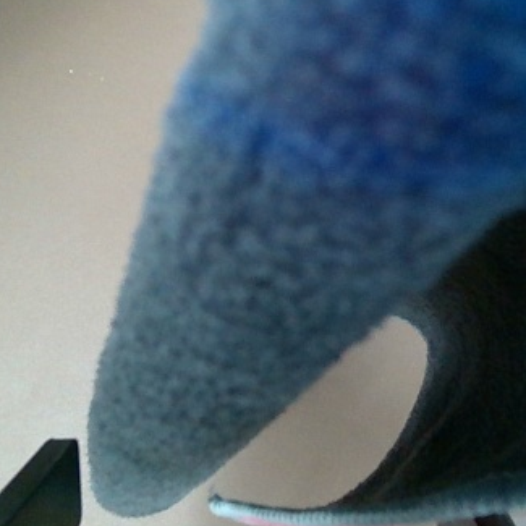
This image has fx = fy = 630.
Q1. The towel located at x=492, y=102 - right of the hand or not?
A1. yes

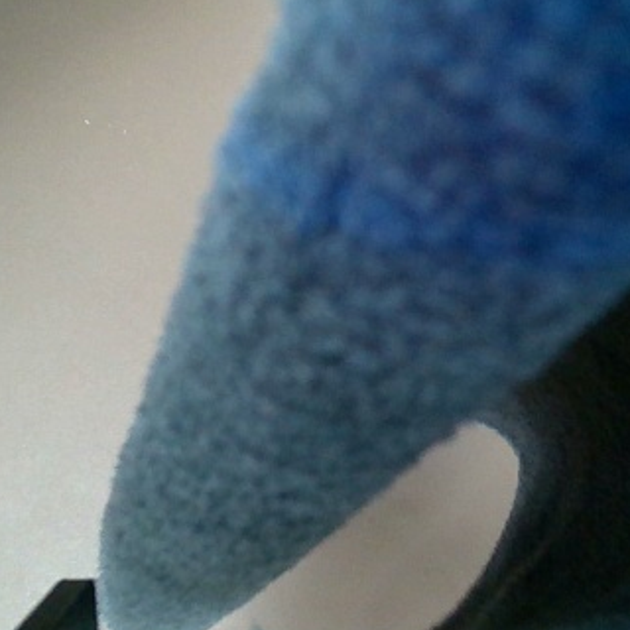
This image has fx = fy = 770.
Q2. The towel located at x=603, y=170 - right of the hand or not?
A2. yes

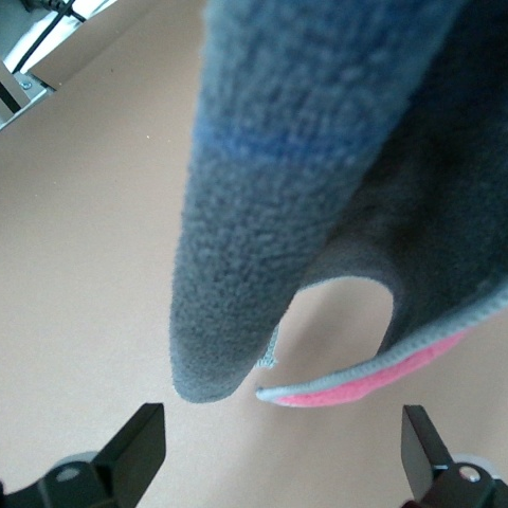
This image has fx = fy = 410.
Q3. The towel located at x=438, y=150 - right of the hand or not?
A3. yes

